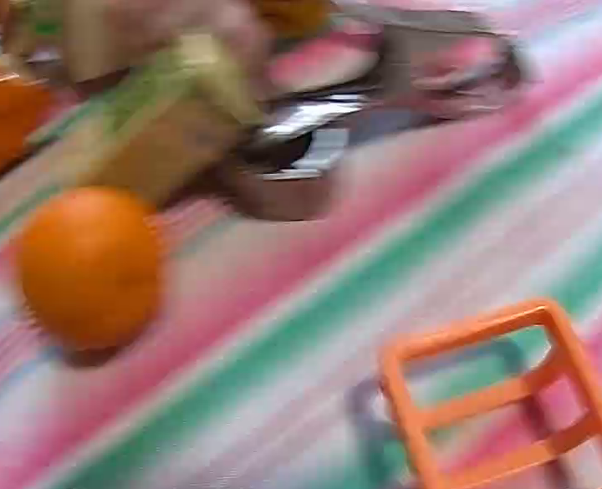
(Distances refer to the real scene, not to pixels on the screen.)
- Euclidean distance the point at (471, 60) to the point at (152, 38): 11.8 centimeters
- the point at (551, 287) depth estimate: 14.4 centimeters
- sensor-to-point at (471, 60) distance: 18.2 centimeters
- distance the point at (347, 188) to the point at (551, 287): 7.7 centimeters
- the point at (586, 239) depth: 15.2 centimeters
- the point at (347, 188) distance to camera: 18.0 centimeters
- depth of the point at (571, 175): 16.8 centimeters
